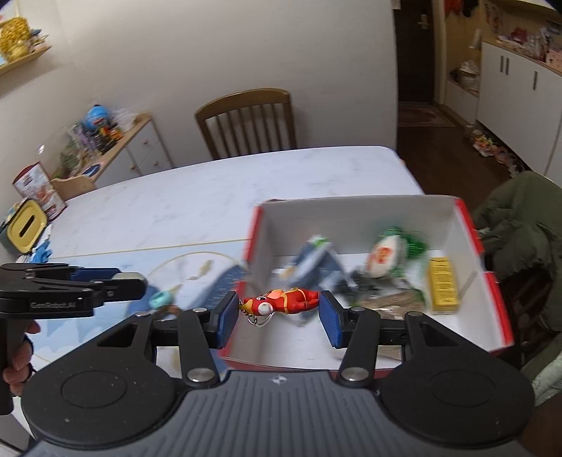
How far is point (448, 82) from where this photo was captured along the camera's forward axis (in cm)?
202.9

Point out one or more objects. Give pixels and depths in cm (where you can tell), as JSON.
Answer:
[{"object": "red toy figure keychain", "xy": [285, 301], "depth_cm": 13.2}, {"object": "red box", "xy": [467, 225], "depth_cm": 26.1}, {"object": "yellow carton", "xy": [442, 288], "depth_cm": 28.6}, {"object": "green jacket", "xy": [520, 246]}, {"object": "yellow container", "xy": [28, 226]}]

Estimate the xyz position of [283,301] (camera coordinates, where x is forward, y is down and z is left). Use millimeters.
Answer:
(132, 34, -3)

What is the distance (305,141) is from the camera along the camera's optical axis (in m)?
1.319

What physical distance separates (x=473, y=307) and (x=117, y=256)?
642 mm

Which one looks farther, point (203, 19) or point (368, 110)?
point (368, 110)

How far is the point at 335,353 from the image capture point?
0.961 feet

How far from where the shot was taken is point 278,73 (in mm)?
1057

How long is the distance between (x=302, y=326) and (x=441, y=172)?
5.929 feet

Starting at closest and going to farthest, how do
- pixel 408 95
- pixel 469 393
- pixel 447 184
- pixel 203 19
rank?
pixel 469 393
pixel 203 19
pixel 447 184
pixel 408 95

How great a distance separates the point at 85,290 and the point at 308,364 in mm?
256

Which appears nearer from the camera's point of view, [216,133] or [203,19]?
[203,19]

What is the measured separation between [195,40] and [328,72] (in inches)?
25.02

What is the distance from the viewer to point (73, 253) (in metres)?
0.546

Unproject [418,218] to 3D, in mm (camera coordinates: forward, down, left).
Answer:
(326, -22, -192)

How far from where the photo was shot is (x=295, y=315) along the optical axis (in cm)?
34.2

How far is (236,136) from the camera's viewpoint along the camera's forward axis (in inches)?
46.89

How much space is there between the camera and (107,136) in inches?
39.86
